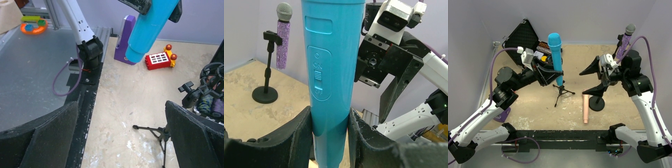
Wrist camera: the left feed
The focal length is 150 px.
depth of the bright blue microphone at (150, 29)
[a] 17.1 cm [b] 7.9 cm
a
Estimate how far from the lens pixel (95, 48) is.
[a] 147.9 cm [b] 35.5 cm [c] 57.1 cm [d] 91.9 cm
c
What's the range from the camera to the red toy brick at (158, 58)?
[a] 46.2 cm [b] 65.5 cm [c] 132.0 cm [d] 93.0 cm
b
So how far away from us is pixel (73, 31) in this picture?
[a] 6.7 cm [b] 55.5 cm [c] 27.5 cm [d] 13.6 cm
b
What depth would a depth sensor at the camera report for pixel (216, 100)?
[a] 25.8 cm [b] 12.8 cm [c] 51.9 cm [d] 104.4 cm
c
